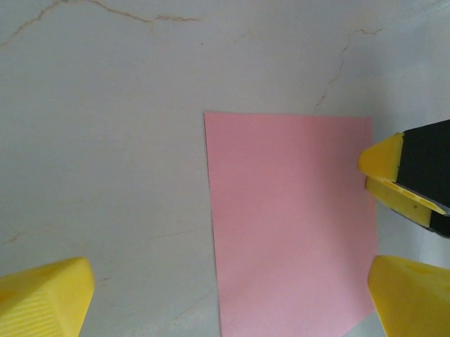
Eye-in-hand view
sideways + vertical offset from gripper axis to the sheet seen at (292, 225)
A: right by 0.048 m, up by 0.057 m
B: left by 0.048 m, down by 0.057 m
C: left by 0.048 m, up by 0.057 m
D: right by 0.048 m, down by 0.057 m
D
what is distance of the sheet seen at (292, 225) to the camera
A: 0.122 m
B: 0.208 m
B
